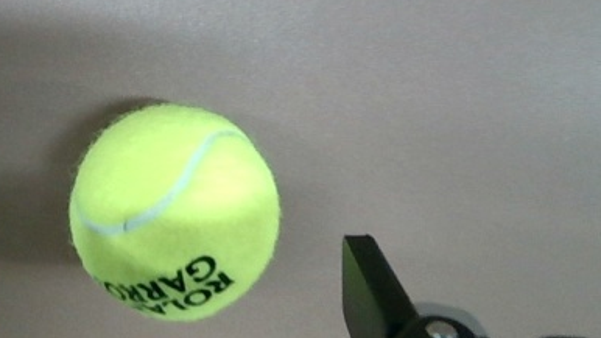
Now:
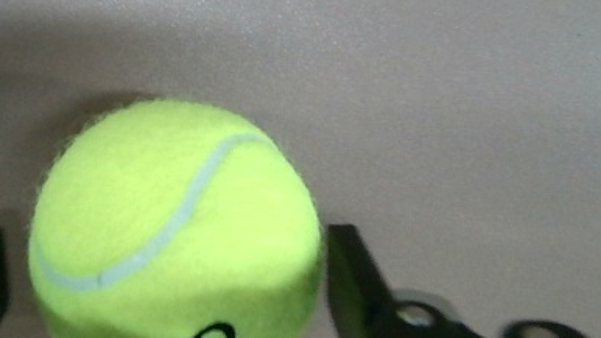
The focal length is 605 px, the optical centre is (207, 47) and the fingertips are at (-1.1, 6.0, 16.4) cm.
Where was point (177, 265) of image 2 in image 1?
[177, 217]
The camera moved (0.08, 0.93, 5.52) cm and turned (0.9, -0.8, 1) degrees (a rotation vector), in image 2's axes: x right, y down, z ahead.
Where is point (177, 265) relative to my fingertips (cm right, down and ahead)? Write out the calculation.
Same point in image 1: (177, 217)
Lens distortion: small
With the camera's turn undone = (177, 217) rotated by (-0.9, 0.8, -1) degrees = (188, 228)
Disparity in y = 228 - 265 = -37 px
Pixels from centre = 228 - 47 = 181 px
Depth = (focal length × move down - pixels from centre × move ahead) / disparity = (605 × 0.93 - 181 × 5.52) / (-37) = (562.65 - 999.12) / (-37) = -436.47 / (-37) = 11.8 cm
Right of the camera = (x - centre x) × depth / focal length = (177 - 207) × 11.8 / 605 = -0.6 cm
Down from the camera = (y - centre y) × depth / focal length = (265 - 47) × 11.8 / 605 = 4.3 cm
From the fingertips = (right, down, depth) - fingertips = (-0.6, 4.3, 11.8) - (-1.1, 6.0, 16.4) = (0.5, -1.7, -4.6) cm
Would the fingertips close on that exact spot? no
